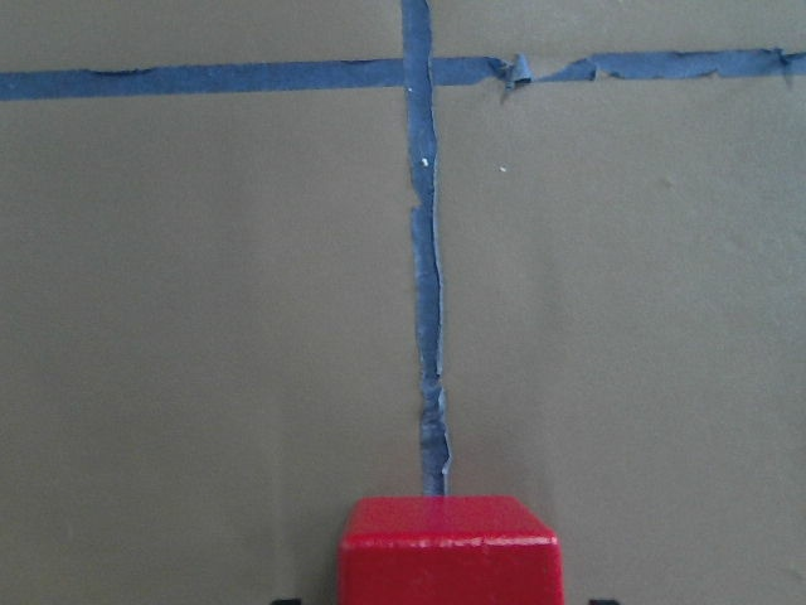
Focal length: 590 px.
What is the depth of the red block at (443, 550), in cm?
13.5
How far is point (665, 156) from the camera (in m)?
0.196
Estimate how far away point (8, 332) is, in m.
0.186
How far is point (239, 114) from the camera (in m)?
0.196
